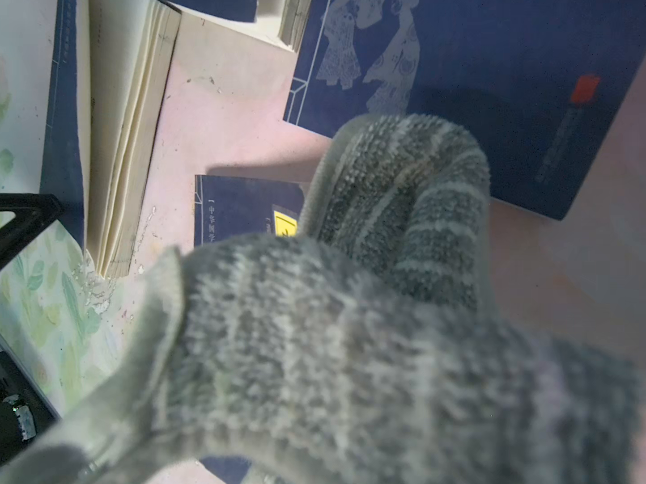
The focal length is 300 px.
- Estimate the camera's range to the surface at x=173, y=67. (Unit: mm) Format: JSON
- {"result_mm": 215}
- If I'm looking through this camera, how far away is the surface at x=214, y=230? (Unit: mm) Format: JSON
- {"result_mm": 201}
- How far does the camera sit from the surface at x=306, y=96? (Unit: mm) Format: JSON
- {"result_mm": 154}
